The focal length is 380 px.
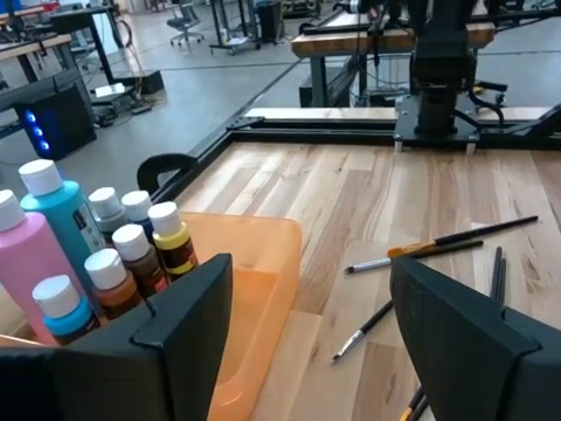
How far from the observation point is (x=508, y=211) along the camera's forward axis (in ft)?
1.471

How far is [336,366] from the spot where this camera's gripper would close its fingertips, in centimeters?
22.9

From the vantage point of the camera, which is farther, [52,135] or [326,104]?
[52,135]

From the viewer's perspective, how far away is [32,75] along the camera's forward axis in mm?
3425

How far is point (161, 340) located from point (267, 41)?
594.6cm

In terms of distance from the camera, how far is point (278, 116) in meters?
0.803

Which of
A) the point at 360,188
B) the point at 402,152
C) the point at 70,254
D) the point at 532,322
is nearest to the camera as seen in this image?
the point at 532,322

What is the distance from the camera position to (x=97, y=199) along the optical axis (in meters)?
0.389

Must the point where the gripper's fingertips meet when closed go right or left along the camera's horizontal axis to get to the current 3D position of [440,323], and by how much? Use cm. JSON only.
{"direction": "right", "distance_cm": 2.4}

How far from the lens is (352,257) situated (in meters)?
0.417

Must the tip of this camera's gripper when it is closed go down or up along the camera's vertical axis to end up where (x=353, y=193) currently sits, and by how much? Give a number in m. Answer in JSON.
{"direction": "up", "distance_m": 0.043}

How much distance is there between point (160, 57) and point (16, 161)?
113.26 inches

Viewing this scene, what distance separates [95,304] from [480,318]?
32.0 cm

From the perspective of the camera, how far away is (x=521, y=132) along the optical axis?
0.565 m

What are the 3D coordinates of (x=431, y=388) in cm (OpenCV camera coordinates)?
(3.3, 3.9, 8.3)

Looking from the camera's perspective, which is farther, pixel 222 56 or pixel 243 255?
pixel 222 56

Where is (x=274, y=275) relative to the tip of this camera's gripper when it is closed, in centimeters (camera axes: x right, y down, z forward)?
(-1.7, 5.0, 29.9)

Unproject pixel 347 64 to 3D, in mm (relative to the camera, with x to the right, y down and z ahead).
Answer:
(383, -833, 2170)

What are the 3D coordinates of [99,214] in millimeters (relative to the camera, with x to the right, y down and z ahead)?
(-190, 4, 395)

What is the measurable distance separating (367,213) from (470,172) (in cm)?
17.4

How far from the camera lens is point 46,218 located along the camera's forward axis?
0.316m

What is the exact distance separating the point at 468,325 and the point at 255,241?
1.104ft

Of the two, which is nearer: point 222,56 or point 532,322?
point 532,322

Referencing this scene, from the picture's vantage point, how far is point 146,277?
1.112 ft

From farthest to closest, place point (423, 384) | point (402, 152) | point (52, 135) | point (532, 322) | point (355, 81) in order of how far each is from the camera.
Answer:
point (52, 135)
point (355, 81)
point (402, 152)
point (423, 384)
point (532, 322)

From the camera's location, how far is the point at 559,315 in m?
0.321
